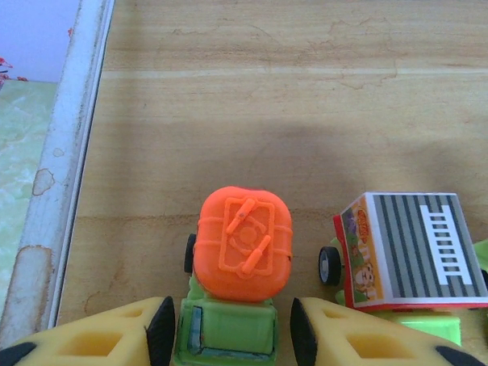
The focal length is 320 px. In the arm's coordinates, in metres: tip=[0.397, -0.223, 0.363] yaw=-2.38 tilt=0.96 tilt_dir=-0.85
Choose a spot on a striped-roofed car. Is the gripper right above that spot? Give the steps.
Striped-roofed car: pixel (407, 254)
Going straight down, the gripper lands at: (233, 292)
Offset right in the picture ≈ 0.041 m
Offset up in the picture ≈ 0.007 m
Picture right, in the arm's axes = (cos(yaw), sin(yaw)) = (cos(-2.38), sin(-2.38)) = (-0.724, -0.690)
Picture up, in the arm's axes = (-sin(yaw), cos(yaw)) = (0.690, -0.724)
Move = offset right · picture right + offset up · picture up = 0.041 · (-0.724, -0.690) + 0.007 · (0.690, -0.724) = (-0.025, -0.033) m
Goal = tip + move = (0.397, -0.223) + (-0.025, -0.033) = (0.372, -0.256) m
Length of the move = √((-0.025)² + (-0.033)²) = 0.041 m
Lined up (within 0.02 m)? 0.041 ≥ 0.02, so no
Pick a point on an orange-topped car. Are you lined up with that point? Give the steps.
Orange-topped car: pixel (242, 251)
Going straight down, the gripper lands at: (233, 292)
Offset right in the picture ≈ 0.001 m
Offset up in the picture ≈ 0.008 m
Picture right, in the arm's axes = (cos(yaw), sin(yaw)) = (cos(-2.38), sin(-2.38)) = (-0.724, -0.690)
Picture up, in the arm's axes = (-sin(yaw), cos(yaw)) = (0.690, -0.724)
Move = offset right · picture right + offset up · picture up = 0.001 · (-0.724, -0.690) + 0.008 · (0.690, -0.724) = (0.005, -0.006) m
Goal = tip + move = (0.397, -0.223) + (0.005, -0.006) = (0.402, -0.229) m
Length of the move = √(0.005² + (-0.006)²) = 0.008 m
Lined up (within 0.02 m)? 0.008 < 0.02, so yes
